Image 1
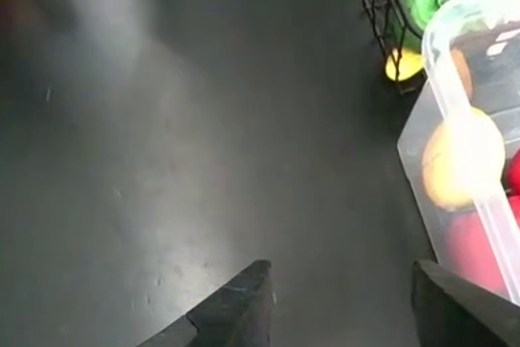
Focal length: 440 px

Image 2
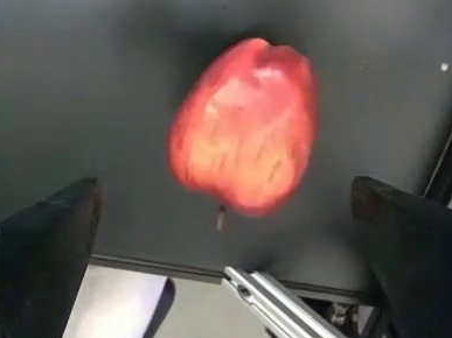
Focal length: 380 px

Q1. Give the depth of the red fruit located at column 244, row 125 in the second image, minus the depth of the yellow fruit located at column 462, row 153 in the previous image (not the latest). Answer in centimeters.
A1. -6.2 centimeters.

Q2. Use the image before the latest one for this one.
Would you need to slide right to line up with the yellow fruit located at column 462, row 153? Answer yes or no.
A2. Yes.

